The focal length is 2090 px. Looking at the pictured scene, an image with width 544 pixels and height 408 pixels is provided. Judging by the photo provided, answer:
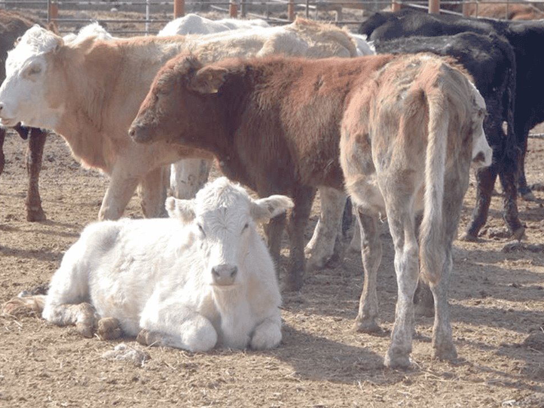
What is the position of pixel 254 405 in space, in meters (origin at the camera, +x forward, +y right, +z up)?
(10.09, -0.08, -0.97)

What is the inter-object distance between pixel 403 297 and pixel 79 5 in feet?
131

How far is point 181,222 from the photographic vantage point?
1248 centimetres

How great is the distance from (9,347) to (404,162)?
2.54 metres

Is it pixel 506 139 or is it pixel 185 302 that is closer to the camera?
pixel 185 302

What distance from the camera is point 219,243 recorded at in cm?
1140

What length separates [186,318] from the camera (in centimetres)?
1184

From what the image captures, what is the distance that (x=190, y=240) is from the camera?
41.4ft

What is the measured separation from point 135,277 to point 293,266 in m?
2.16

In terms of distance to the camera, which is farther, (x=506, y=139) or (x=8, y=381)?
(x=506, y=139)

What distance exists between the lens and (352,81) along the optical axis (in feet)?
43.0

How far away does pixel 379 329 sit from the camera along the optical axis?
12.8m

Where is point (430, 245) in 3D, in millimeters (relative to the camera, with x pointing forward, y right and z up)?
(10841, 821, -216)

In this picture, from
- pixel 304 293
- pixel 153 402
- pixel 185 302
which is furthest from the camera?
pixel 304 293

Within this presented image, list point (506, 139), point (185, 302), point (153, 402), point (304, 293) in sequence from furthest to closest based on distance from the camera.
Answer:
point (506, 139) > point (304, 293) > point (185, 302) > point (153, 402)

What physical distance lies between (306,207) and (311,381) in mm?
3682

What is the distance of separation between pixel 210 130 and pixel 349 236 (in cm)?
359

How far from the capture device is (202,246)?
11.7 meters

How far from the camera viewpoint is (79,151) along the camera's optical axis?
16776 millimetres

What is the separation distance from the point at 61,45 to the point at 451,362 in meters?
6.00

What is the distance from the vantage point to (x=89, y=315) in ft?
41.3

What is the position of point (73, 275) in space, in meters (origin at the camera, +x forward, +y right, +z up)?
(13.17, -1.25, -0.45)
